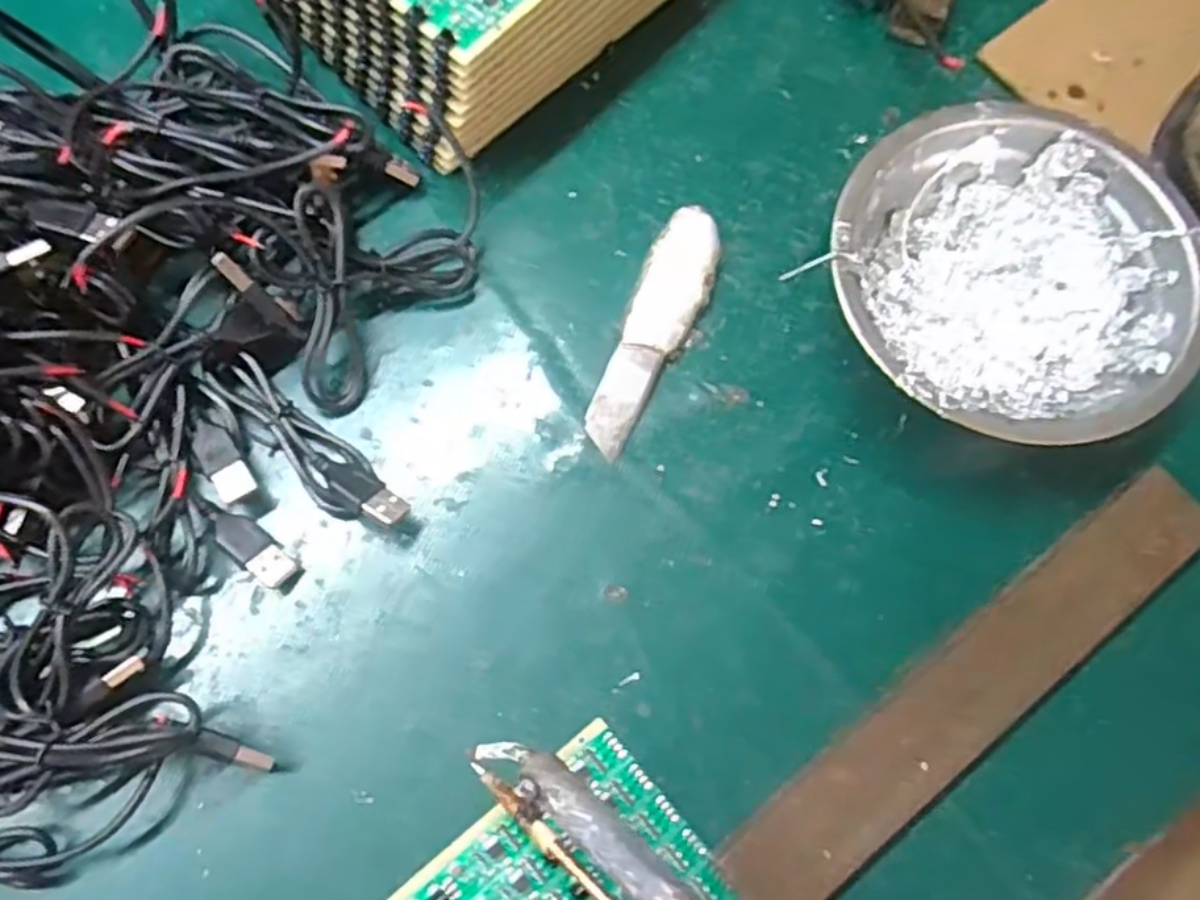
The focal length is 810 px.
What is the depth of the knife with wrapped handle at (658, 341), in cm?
30.4
